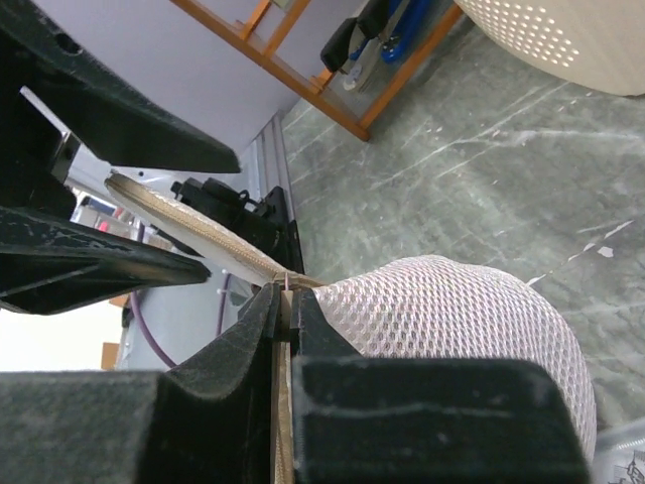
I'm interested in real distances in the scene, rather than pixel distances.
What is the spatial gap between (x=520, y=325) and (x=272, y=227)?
382 mm

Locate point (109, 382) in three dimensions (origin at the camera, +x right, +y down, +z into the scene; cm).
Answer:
(-1.6, 1.1, 3.3)

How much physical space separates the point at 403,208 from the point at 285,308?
0.320 metres

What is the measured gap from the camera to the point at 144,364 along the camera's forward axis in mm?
765

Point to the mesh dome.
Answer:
(463,323)

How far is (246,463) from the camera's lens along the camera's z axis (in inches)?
2.38

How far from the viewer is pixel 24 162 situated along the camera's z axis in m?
0.179

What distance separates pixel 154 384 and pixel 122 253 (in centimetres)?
13.9

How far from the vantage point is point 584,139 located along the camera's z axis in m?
0.311

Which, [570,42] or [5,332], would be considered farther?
[5,332]

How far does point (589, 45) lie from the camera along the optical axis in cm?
26.0

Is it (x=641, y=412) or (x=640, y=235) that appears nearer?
(x=641, y=412)

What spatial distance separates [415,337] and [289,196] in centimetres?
45.6

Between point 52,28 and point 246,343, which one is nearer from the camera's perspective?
point 246,343

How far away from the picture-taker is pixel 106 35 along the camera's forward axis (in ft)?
2.053

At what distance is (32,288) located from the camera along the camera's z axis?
173 millimetres

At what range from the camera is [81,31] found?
61.8 cm

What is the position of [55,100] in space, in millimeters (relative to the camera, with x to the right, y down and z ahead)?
(-111, -59, 176)
